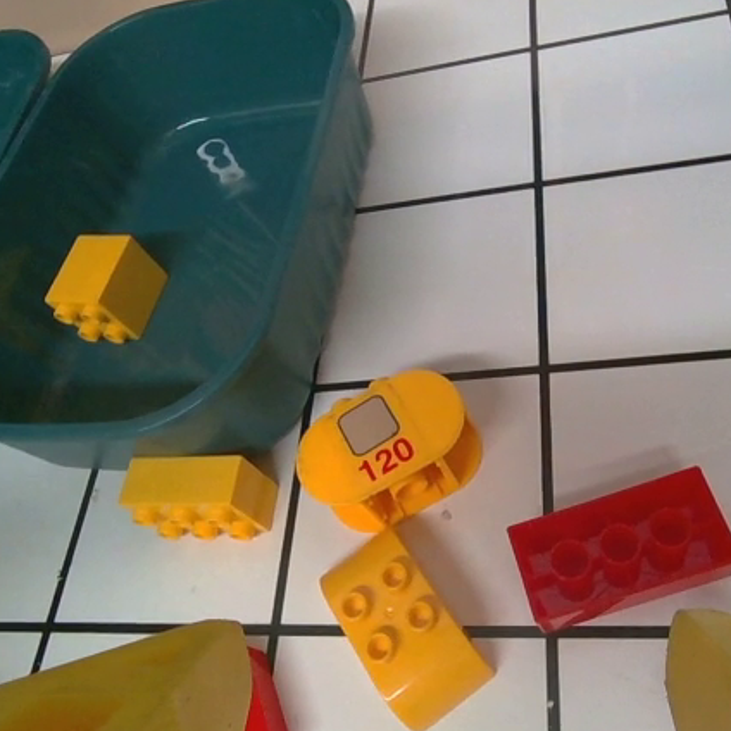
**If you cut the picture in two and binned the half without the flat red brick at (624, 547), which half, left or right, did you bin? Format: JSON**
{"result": "left"}

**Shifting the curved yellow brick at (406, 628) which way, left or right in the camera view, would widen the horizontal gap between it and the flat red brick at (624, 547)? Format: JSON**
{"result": "left"}

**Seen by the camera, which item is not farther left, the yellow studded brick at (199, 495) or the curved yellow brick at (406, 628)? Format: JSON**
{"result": "the curved yellow brick"}

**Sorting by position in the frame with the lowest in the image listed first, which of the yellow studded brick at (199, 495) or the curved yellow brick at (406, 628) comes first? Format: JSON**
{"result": "the curved yellow brick"}

